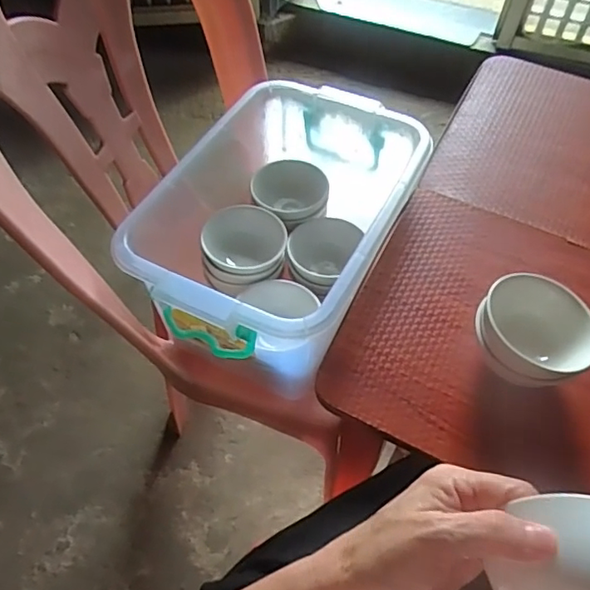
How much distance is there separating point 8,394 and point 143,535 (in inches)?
15.31

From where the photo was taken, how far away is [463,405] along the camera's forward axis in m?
0.502

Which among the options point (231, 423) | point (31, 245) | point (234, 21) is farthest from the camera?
point (231, 423)

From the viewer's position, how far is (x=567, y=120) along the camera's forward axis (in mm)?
694

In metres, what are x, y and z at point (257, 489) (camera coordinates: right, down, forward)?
(-0.067, 0.344, 0.983)

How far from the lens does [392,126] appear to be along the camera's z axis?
2.091 ft

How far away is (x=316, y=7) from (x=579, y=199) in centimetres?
111.8

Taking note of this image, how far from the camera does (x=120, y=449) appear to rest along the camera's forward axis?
100.9cm

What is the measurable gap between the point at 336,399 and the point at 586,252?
1.048ft

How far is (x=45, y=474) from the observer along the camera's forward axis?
98.3 centimetres

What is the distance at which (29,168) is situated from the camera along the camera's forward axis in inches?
48.62

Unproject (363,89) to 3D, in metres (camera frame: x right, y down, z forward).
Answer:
(0.194, -0.582, 1.571)

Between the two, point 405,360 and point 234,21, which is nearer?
point 405,360

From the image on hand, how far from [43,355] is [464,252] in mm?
875

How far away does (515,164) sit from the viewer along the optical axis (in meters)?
0.659

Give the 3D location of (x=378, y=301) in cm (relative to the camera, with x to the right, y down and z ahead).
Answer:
(8.4, 0.6, 56.0)

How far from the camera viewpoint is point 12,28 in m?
0.467

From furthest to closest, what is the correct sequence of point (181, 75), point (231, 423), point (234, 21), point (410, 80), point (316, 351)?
1. point (410, 80)
2. point (181, 75)
3. point (231, 423)
4. point (234, 21)
5. point (316, 351)

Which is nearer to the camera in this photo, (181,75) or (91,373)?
(91,373)

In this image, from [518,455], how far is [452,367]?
95mm

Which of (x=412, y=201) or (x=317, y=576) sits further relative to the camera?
(x=412, y=201)

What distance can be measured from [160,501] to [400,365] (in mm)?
629

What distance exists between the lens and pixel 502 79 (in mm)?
732
